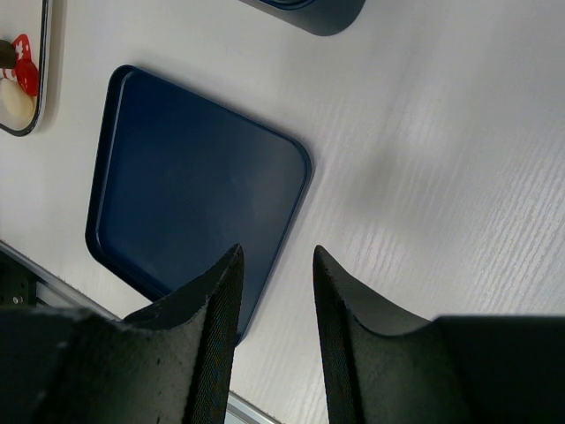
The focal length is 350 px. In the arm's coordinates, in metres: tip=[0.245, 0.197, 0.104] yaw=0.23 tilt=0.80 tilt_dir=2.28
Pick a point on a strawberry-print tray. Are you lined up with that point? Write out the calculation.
Strawberry-print tray: pixel (24, 18)
Going straight down, the gripper lands at: (338, 216)
Offset right in the picture: about -0.297 m
Offset up in the picture: about 0.161 m
Picture right, in the arm's axes = (cos(yaw), sin(yaw)) = (cos(0.23), sin(0.23)) = (0.974, 0.228)
Picture up, in the arm's axes = (-sin(yaw), cos(yaw)) = (-0.228, 0.974)
Move = offset right * picture right + offset up * picture up = -0.297 * (0.974, 0.228) + 0.161 * (-0.228, 0.974) = (-0.326, 0.089) m
Goal = tip + move = (0.245, 0.197) + (-0.326, 0.089) = (-0.081, 0.286) m
Length of the move = sqrt((-0.326)^2 + 0.089^2) = 0.338 m
Lined up (within 0.02 m)? 0.338 >= 0.02, so no
